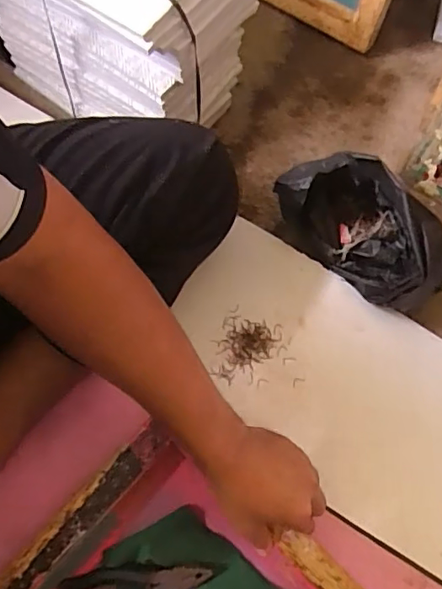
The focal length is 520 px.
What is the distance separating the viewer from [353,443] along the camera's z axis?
0.571 meters

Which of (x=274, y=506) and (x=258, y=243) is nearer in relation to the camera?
(x=274, y=506)

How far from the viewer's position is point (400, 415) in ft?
1.898

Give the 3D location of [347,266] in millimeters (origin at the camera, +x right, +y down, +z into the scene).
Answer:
(154, -35, 629)

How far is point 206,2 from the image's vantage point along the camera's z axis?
527mm

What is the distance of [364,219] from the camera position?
65.0 cm

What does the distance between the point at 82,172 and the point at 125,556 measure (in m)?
0.383

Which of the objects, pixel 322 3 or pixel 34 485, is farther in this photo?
pixel 322 3

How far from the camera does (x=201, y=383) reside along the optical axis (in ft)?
1.456

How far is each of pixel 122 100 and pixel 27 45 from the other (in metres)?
0.148

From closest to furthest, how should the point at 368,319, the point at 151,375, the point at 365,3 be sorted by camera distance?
the point at 151,375
the point at 368,319
the point at 365,3

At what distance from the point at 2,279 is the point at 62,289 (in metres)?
0.040

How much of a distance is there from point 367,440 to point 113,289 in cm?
34.6

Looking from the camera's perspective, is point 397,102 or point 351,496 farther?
point 397,102

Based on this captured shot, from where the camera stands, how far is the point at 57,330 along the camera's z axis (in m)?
0.388

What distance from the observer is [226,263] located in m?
0.646

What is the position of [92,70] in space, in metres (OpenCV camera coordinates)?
(-0.154, -0.271, 0.624)

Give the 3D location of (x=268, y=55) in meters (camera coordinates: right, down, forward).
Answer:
(0.070, -0.351, 0.751)

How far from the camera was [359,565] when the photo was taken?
540mm

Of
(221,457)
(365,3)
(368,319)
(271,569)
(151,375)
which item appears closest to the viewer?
(151,375)

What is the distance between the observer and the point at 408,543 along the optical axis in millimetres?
546

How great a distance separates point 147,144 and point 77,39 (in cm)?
19.6
